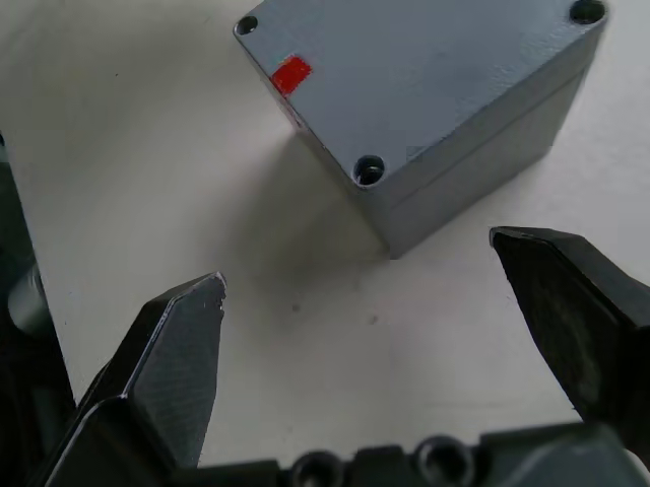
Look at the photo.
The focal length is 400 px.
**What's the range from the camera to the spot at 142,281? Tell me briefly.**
I'd estimate 16.1 centimetres.

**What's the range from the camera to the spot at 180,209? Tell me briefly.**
I'd estimate 16.8 centimetres.

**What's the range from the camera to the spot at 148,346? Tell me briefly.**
I'd estimate 6.7 centimetres.

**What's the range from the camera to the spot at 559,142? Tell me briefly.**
I'd estimate 14.2 centimetres.

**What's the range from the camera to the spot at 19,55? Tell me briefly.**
I'd estimate 23.1 centimetres.

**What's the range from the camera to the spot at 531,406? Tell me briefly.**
I'd estimate 11.4 centimetres.

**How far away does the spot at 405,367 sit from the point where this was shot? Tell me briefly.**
12.6 centimetres or so.

